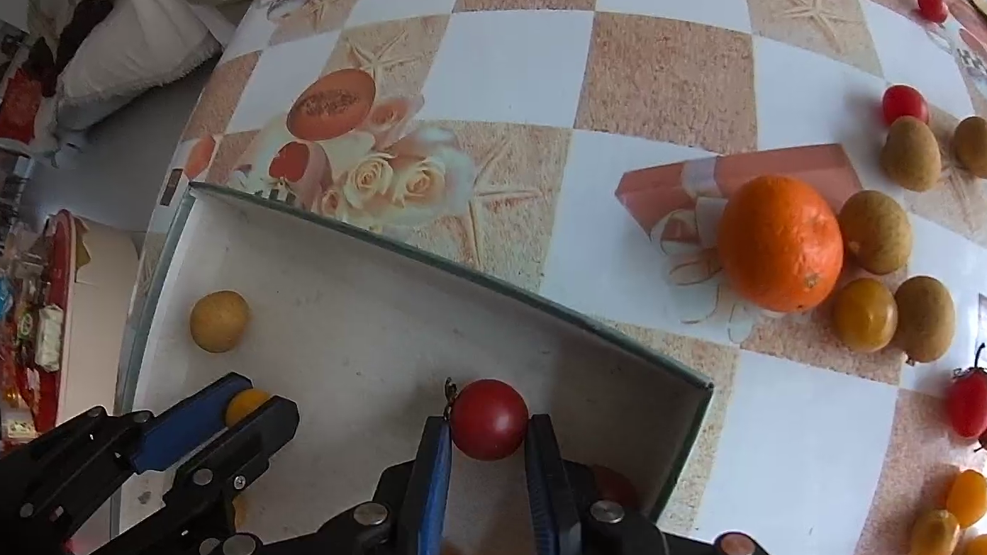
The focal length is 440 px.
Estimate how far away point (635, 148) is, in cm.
13.2
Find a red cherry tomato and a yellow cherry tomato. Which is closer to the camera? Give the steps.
Red cherry tomato: at (489, 419), depth: about 11.3 cm
Yellow cherry tomato: at (246, 403), depth: about 14.3 cm
Depths: 11.3 < 14.3
Answer: red cherry tomato
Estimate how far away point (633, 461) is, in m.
0.115
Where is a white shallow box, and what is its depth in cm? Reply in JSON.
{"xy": [354, 271], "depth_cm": 15.4}
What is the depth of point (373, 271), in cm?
15.1
